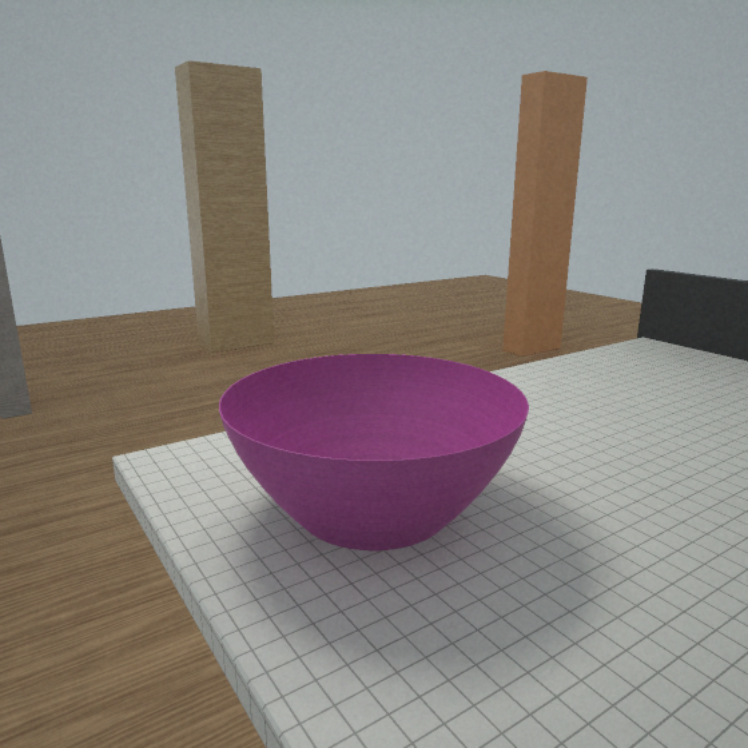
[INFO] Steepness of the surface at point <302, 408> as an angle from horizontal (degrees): 62 degrees
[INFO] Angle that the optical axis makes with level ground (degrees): 18 degrees
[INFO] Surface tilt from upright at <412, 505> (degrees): 28 degrees
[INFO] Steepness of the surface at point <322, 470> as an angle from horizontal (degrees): 78 degrees
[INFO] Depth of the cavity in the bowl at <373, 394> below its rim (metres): 0.100 meters
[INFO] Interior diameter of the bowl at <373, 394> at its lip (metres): 0.248 meters
